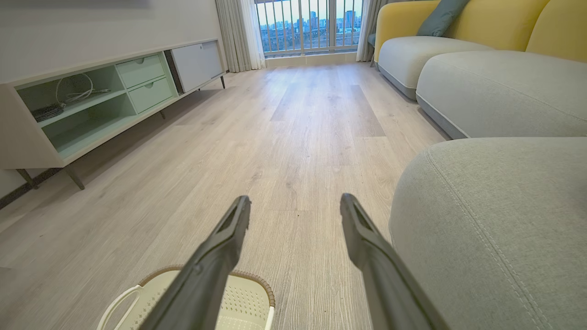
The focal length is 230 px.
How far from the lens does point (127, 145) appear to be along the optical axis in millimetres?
1558

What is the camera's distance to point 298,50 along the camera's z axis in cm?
394.4

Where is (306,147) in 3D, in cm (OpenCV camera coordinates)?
(7.7, -10.0, 127.8)

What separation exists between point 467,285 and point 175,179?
1.164m

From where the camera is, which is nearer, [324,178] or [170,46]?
[324,178]

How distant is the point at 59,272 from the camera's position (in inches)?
28.18

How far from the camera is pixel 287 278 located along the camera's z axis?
629mm

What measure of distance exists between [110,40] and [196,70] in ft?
2.100

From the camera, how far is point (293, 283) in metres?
0.616

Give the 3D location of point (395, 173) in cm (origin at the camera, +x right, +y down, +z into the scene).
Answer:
(44.5, 3.3, 99.1)

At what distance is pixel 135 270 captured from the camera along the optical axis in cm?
69.8

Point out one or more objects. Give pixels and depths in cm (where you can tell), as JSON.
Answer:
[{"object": "window", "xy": [312, 23]}, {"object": "seat", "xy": [486, 220], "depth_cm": 29.4}]

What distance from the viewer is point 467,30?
1.886 metres

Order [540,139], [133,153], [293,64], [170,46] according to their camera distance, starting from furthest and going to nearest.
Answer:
[293,64] → [170,46] → [133,153] → [540,139]

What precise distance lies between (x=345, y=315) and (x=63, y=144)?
153.0 centimetres

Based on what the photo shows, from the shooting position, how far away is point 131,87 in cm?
139.0

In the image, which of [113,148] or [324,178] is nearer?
[324,178]

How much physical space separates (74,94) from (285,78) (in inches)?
87.53
